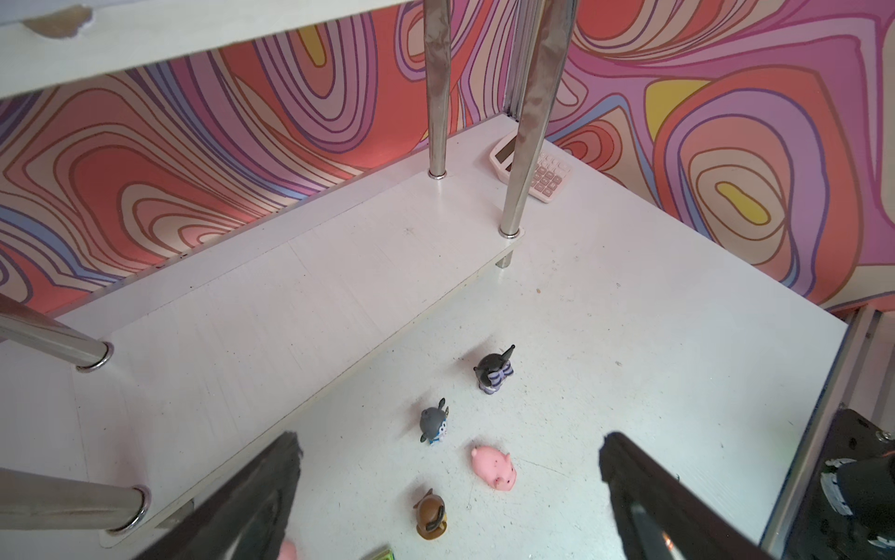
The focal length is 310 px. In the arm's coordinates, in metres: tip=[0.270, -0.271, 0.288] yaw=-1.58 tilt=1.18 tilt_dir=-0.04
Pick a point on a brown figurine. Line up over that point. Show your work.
Brown figurine: pixel (430, 516)
Going straight down, the gripper lands at: (435, 522)
Error right in the picture ≈ -0.004 m
Error up in the picture ≈ 0.003 m
Picture right, in the arm's axes = (cos(yaw), sin(yaw)) = (cos(-1.58), sin(-1.58)) = (-0.009, -1.000)
Picture up, in the arm's axes = (-sin(yaw), cos(yaw)) = (1.000, -0.009)
Move = error right * picture right + error up * picture up = -0.004 * (-0.009, -1.000) + 0.003 * (1.000, -0.009) = (0.003, 0.004) m
Target = tip + move = (0.270, -0.271) + (0.003, 0.004) = (0.273, -0.267) m
Length of the move = sqrt(0.003^2 + 0.004^2) = 0.005 m
Lined up before the move (within 0.02 m)? 0.005 < 0.02, so yes
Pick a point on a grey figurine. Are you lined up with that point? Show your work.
Grey figurine: pixel (433, 424)
Going straight down, the gripper lands at: (435, 522)
Error right in the picture ≈ -0.004 m
Error up in the picture ≈ 0.075 m
Picture right, in the arm's axes = (cos(yaw), sin(yaw)) = (cos(-1.58), sin(-1.58)) = (-0.009, -1.000)
Picture up, in the arm's axes = (-sin(yaw), cos(yaw)) = (1.000, -0.009)
Move = error right * picture right + error up * picture up = -0.004 * (-0.009, -1.000) + 0.075 * (1.000, -0.009) = (0.075, 0.003) m
Target = tip + move = (0.270, -0.271) + (0.075, 0.003) = (0.345, -0.268) m
Length of the move = sqrt(0.075^2 + 0.003^2) = 0.075 m
Lined up (within 0.02 m)? 0.075 >= 0.02, so no
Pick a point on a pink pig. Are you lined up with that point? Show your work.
Pink pig: pixel (494, 468)
Going straight down, the gripper lands at: (435, 522)
Error right in the picture ≈ 0.059 m
Error up in the picture ≈ 0.041 m
Picture right, in the arm's axes = (cos(yaw), sin(yaw)) = (cos(-1.58), sin(-1.58)) = (-0.009, -1.000)
Picture up, in the arm's axes = (-sin(yaw), cos(yaw)) = (1.000, -0.009)
Move = error right * picture right + error up * picture up = 0.059 * (-0.009, -1.000) + 0.041 * (1.000, -0.009) = (0.040, -0.059) m
Target = tip + move = (0.270, -0.271) + (0.040, -0.059) = (0.310, -0.330) m
Length of the move = sqrt(0.040^2 + (-0.059)^2) = 0.071 m
Lined up (within 0.02 m)? 0.071 >= 0.02, so no
